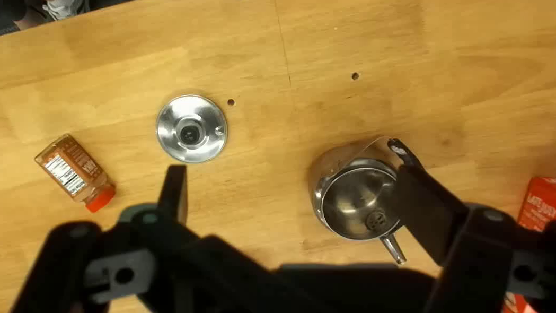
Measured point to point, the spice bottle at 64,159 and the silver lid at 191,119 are 18 cm apart.
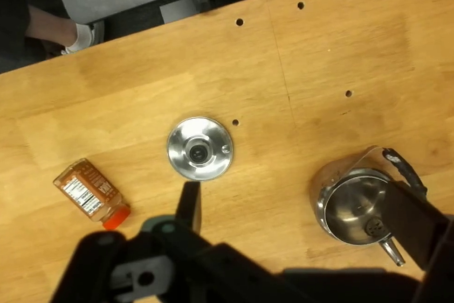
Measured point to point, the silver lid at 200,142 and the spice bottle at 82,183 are 18 cm apart.
